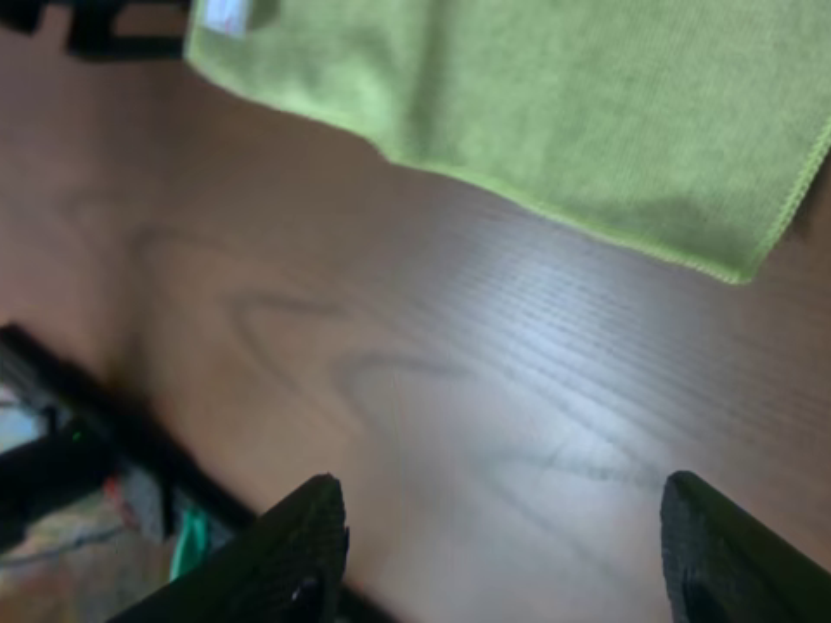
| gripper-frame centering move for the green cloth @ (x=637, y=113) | 51 millimeters right, 51 millimeters up |
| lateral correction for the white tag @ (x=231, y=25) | left |
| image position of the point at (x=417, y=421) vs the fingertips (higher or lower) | higher |
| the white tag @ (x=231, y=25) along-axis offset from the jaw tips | 237 millimeters |
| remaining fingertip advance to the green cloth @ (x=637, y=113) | 145 millimeters |
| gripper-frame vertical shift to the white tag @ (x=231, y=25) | 85 millimeters up |
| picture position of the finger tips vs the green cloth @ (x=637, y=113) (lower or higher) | lower |
